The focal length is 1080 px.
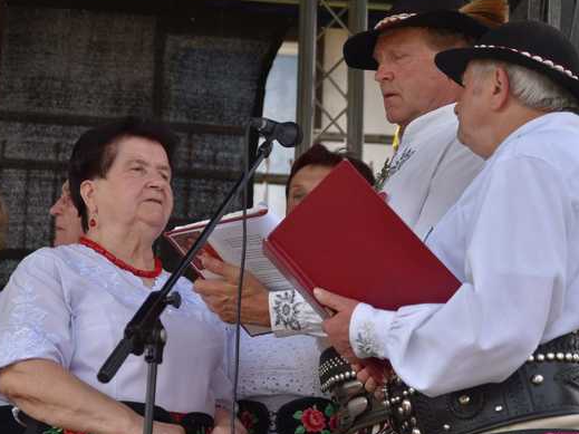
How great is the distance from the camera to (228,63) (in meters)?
6.07

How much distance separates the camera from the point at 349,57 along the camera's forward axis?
10.9 ft

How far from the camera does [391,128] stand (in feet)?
28.5

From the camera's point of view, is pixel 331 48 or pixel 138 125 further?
pixel 331 48

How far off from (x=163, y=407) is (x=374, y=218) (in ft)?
3.62

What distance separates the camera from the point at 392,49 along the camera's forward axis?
3132 mm

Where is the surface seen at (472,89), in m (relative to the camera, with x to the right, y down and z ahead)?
(0.41, -0.28, 2.42)

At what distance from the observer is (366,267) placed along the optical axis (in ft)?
7.38

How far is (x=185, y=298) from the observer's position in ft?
11.0

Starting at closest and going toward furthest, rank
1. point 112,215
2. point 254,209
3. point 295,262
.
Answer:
point 295,262
point 254,209
point 112,215

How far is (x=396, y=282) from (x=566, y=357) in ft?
1.20

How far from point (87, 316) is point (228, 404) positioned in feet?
1.94

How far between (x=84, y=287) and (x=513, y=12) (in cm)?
303

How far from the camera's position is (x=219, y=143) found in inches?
235

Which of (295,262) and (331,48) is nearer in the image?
(295,262)

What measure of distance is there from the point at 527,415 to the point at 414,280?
0.35 m

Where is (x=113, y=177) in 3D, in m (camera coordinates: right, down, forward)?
(-0.55, -0.12, 3.38)

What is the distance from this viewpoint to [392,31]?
124 inches

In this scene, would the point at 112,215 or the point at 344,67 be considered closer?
the point at 112,215

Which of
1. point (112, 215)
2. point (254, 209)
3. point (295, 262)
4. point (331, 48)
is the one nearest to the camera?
point (295, 262)

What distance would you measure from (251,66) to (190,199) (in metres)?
0.85

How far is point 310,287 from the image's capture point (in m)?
2.32

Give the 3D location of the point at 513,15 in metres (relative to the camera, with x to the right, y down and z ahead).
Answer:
(1.09, -0.98, 5.30)
